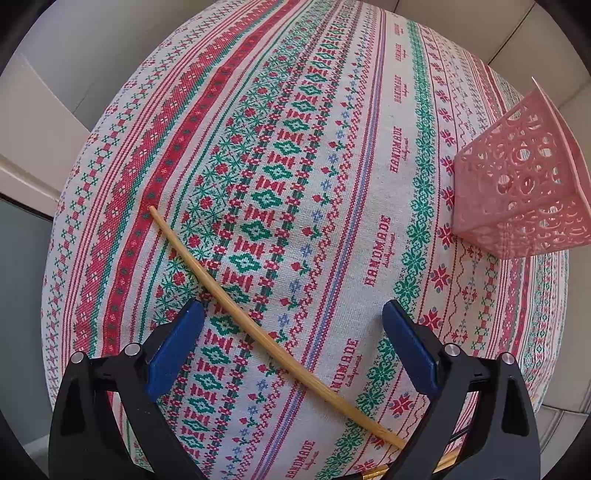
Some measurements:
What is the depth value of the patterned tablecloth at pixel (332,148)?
13.5 cm
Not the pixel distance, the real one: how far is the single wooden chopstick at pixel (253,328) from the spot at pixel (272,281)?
2.7 cm
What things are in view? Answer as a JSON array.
["patterned tablecloth", "wooden stick", "pink lattice holder", "gripper jaws with blue pads", "tiled floor"]
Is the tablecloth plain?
No, it is covered in patterned stripes.
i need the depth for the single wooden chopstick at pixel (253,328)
10.9 cm
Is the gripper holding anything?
No, its jaws are open and nothing is held between them.
